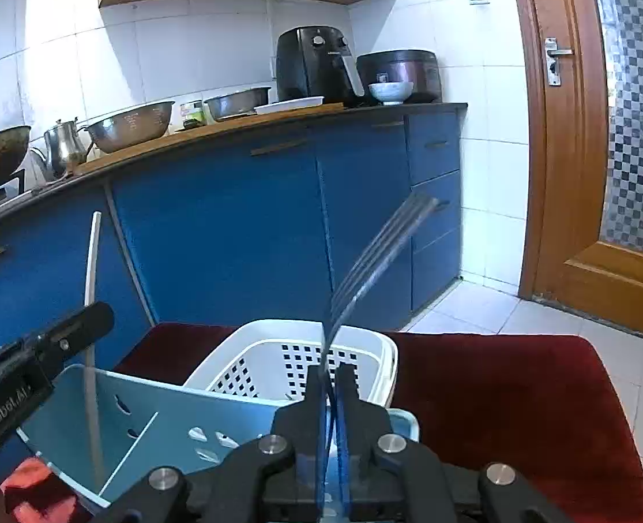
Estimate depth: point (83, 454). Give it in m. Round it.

0.16 metres

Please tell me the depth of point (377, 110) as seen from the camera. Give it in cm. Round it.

89 centimetres

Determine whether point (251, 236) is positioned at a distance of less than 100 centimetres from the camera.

yes

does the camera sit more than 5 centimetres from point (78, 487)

yes

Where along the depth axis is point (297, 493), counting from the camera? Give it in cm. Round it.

6 centimetres

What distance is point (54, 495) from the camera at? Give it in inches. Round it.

8 inches

